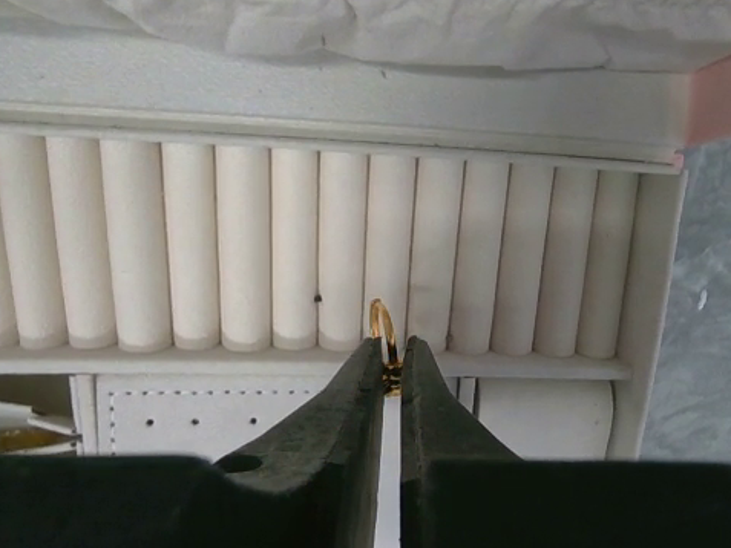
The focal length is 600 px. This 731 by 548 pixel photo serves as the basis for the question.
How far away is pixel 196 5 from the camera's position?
0.361ft

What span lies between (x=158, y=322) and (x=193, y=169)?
0.143 ft

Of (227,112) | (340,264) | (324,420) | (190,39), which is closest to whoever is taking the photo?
(324,420)

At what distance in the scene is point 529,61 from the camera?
0.134 metres

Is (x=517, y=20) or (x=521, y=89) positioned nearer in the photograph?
(x=517, y=20)

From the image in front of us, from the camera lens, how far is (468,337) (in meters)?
0.178

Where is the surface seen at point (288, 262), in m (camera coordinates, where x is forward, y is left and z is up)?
(0.170, 0.021, 0.003)

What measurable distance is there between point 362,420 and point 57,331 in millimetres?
115

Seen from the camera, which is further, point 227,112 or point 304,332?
point 304,332

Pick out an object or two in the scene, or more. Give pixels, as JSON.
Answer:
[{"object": "small gold ring", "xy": [380, 326]}]

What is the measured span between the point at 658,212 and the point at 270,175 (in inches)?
4.25

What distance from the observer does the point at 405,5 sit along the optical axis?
107mm

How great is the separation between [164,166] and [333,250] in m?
0.049

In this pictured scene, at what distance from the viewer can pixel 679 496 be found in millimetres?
31

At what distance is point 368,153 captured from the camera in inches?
6.02

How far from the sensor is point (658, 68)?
145mm

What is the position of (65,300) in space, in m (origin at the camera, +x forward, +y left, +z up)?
(0.169, 0.081, -0.007)

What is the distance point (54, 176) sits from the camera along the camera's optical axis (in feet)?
0.530
